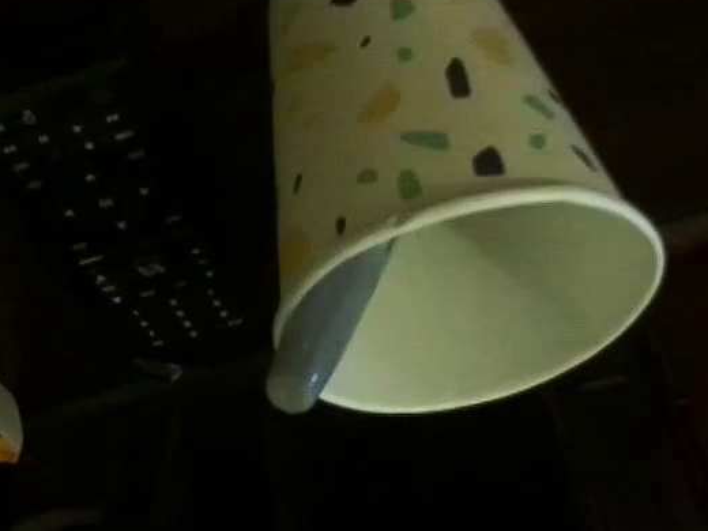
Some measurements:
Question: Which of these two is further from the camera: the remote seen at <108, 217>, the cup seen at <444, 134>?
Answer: the remote

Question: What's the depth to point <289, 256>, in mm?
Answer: 221 mm

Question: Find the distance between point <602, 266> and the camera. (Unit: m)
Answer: 0.239 m

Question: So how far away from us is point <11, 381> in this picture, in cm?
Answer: 40.5 cm

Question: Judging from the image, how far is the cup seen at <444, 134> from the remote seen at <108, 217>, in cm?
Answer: 13.6 cm

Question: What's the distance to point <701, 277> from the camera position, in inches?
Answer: 16.7 in

